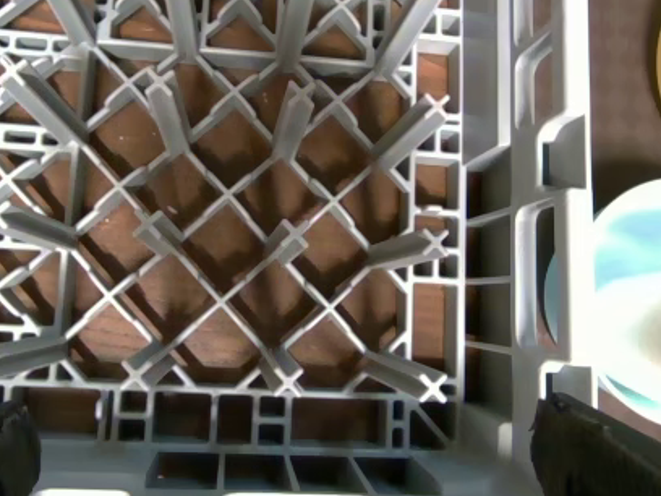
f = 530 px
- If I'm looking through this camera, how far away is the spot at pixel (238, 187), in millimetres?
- 262 mm
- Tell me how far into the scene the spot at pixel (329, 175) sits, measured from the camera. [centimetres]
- 28.8 cm
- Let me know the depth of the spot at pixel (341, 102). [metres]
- 0.274 m
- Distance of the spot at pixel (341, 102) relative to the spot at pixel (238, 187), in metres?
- 0.069 m
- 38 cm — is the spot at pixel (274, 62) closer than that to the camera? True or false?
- True
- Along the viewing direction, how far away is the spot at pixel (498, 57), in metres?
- 0.258 m
